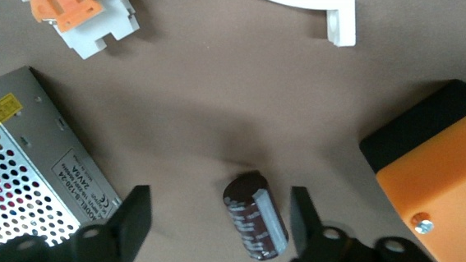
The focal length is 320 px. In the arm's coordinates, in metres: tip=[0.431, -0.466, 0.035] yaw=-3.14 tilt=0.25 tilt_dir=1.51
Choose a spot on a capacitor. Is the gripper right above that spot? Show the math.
Capacitor: at (256, 215)
Spot straight below the gripper: (225, 164)
Gap right in the picture ≈ 0.020 m
Gap up in the picture ≈ -0.014 m
Picture right, in the arm's axes = (cos(yaw), sin(yaw)) = (cos(-3.14), sin(-3.14)) = (-1.000, -0.002)
Picture up, in the arm's axes = (-sin(yaw), cos(yaw)) = (0.002, -1.000)
Move = gap right × picture right + gap up × picture up = 0.020 × (-1.000, -0.002) + (-0.014) × (0.002, -1.000) = (-0.020, 0.014) m
New position = tip + move = (0.431, -0.466) + (-0.020, 0.014) = (0.411, -0.452) m
Distance to move = √((-0.020)² + 0.014²) = 0.024 m
Lined up (within 0.02 m)? 0.024 ≥ 0.02, so no
